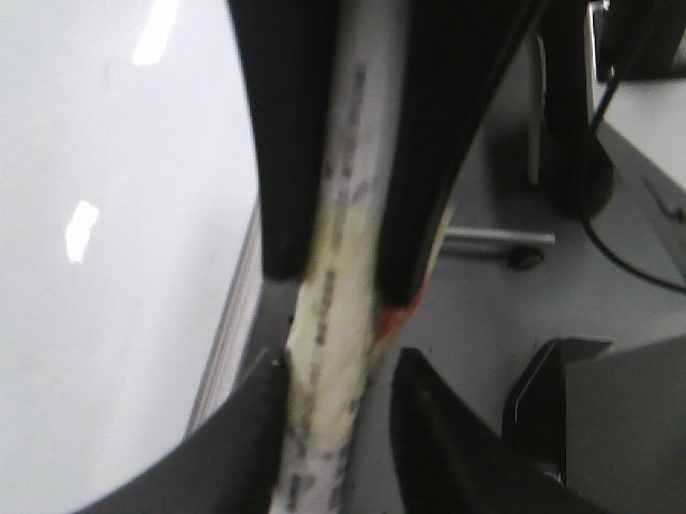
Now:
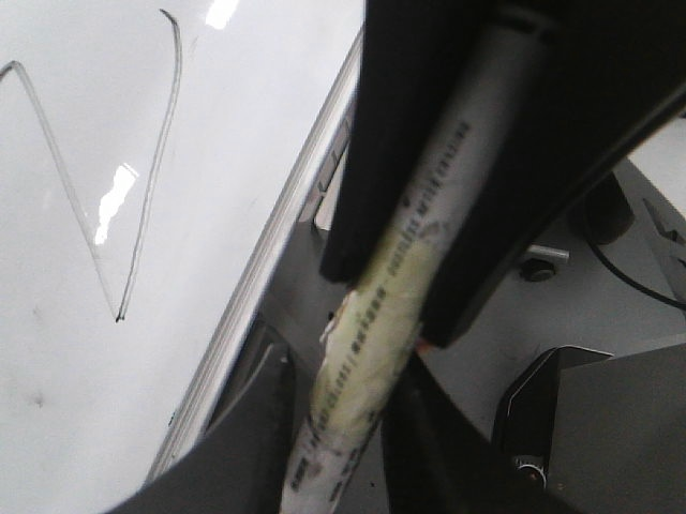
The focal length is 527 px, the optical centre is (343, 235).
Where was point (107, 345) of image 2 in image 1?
[50, 478]
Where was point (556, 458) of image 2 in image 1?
[572, 464]
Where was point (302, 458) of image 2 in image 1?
moved
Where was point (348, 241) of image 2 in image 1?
moved
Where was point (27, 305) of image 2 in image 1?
out of view
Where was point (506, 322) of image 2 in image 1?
[499, 321]
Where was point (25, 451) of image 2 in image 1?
out of view
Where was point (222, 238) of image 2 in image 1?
[180, 313]
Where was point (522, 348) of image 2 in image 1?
[519, 346]
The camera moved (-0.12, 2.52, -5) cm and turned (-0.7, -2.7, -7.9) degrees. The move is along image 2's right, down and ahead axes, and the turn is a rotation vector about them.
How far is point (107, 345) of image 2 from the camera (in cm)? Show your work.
In image 1: (50, 478)
Lens distortion: small
Without the rotation = (50, 478) rotated by (0.7, 2.7, 7.9) degrees = (54, 425)
Parallax in y = 425 − 345 = 80 px
Pixels from centre = 425 − 235 = 190 px
Depth = (focal length × move down − pixels from centre × move ahead) ÷ parallax = (527 × 2.52 − 190 × (-5)) ÷ 80 = (1328.04 − (-950)) ÷ 80 = 2278.04 ÷ 80 = 28.5 cm
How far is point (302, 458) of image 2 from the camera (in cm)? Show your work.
In image 1: it moved, so can't triangulate
Depth by eye ≈ 9.9 cm
